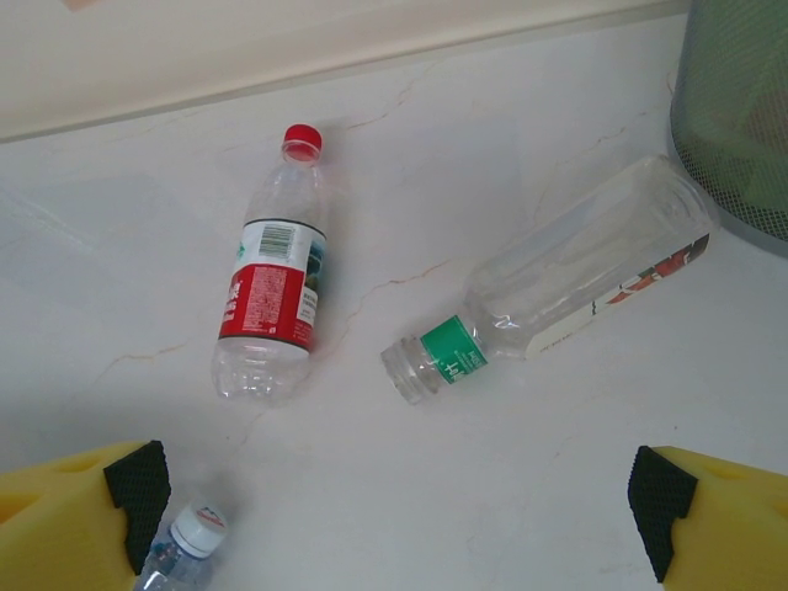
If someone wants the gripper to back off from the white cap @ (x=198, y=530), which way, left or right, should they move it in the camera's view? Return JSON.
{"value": "right"}

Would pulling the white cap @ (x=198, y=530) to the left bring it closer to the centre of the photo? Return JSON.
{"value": "no"}

